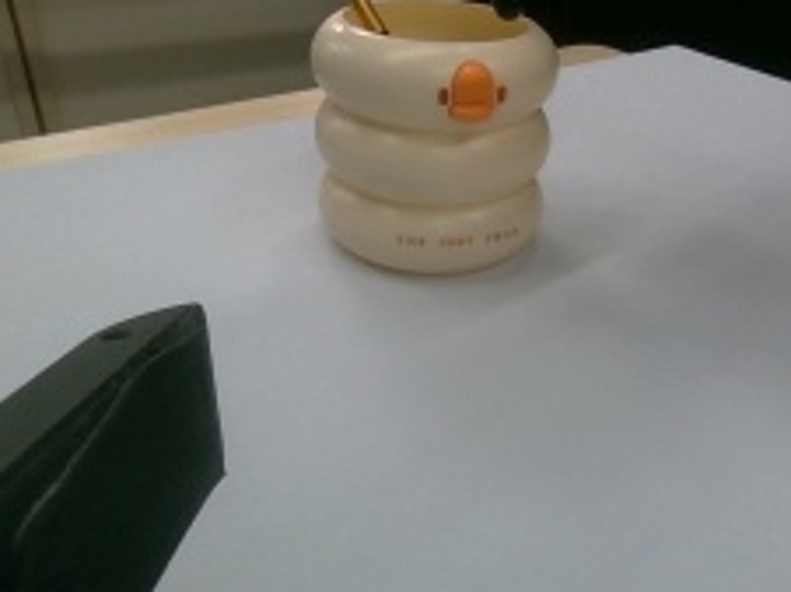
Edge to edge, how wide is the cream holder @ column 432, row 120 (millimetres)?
Around 96 millimetres, I'd say.

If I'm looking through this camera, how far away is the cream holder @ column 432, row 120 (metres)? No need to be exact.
Roughly 0.29 metres.

